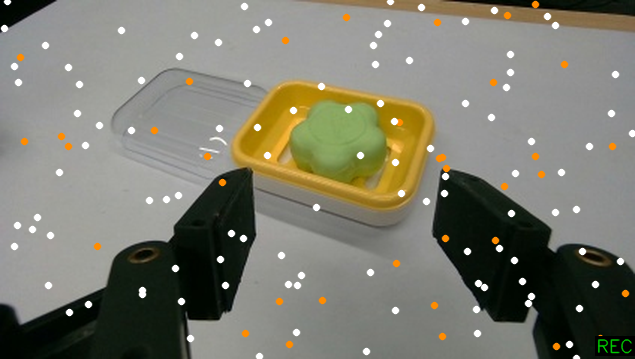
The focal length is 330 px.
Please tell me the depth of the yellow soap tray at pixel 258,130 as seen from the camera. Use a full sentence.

In this image, the depth of the yellow soap tray at pixel 258,130 is roughly 0.247 m.

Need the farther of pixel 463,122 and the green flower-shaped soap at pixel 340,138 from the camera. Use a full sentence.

Between pixel 463,122 and the green flower-shaped soap at pixel 340,138, the greater distance from the camera belongs to pixel 463,122.

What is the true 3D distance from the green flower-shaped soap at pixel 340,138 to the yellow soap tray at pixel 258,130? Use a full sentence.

In the real scene, the green flower-shaped soap at pixel 340,138 and the yellow soap tray at pixel 258,130 are separated by 0.073 m, point to point.

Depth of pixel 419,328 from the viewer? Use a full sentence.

The distance between the lens and pixel 419,328 is 0.179 m.

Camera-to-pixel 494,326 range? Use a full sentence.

Pixel 494,326 is at a depth of 0.176 m.

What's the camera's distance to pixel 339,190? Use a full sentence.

The estimated depth of pixel 339,190 from the camera is 0.197 m.

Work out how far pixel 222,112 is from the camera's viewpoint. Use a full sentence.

The depth of pixel 222,112 is 0.306 m.

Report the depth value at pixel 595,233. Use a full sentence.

Relative to the camera, pixel 595,233 sits at a depth of 0.202 m.

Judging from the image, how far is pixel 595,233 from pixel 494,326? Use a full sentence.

The estimated distance from pixel 494,326 to pixel 595,233 is 0.093 m.

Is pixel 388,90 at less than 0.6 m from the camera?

Yes

